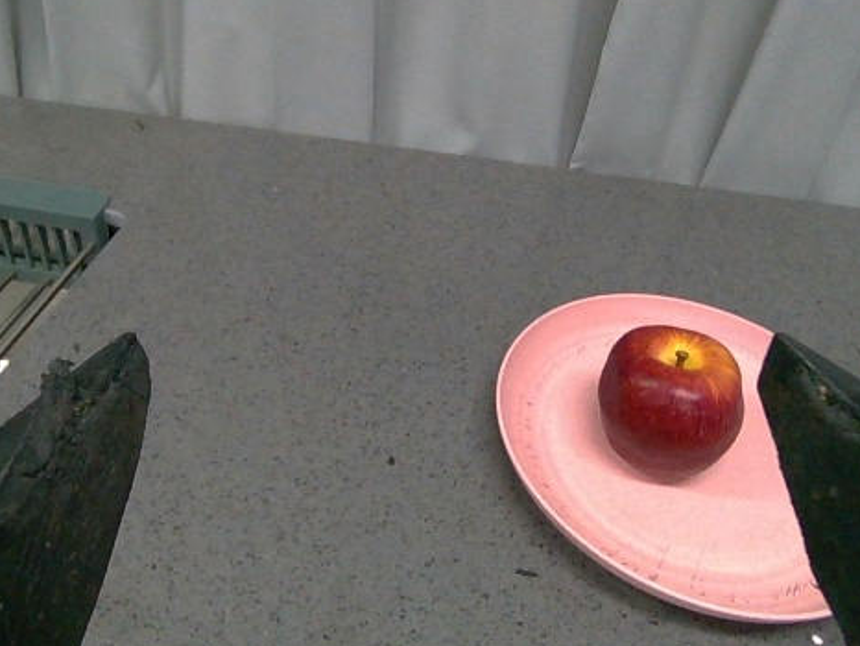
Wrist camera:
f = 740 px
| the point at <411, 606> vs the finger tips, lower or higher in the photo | lower |
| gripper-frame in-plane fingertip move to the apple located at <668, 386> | right by 14.3 centimetres, down by 20.2 centimetres |
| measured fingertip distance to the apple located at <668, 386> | 32.7 centimetres |
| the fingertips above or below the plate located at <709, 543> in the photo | above |
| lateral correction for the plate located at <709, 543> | right |
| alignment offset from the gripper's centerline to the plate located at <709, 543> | right by 16.7 centimetres, down by 27.7 centimetres |
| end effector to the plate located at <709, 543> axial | 17.3 centimetres |
